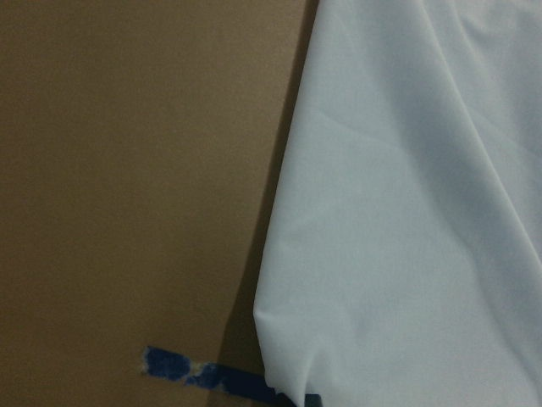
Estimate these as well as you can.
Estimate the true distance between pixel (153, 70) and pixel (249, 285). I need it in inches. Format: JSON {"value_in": 3.8}
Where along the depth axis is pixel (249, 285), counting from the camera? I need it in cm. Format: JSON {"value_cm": 17.0}
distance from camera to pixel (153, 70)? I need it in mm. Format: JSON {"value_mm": 155}
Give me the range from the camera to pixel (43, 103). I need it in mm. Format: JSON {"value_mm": 137}
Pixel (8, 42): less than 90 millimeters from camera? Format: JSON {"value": false}
